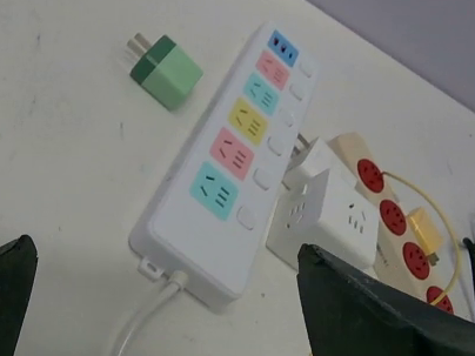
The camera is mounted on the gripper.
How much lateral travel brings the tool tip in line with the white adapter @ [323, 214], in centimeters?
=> Roughly 10.5cm right for the white adapter @ [323, 214].
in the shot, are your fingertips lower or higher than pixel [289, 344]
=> The fingertips are higher in the shot.
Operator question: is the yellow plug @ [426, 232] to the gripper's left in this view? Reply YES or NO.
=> NO
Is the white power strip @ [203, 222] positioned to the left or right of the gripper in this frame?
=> I'd say right.
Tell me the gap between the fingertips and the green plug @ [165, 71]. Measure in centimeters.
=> Close to 23.1cm.
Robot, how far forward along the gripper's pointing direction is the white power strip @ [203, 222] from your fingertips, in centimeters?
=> Approximately 9.8cm.
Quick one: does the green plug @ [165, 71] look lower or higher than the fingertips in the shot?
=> The green plug @ [165, 71] is higher in the shot.
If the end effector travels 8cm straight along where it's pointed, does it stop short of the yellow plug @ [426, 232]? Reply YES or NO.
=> YES
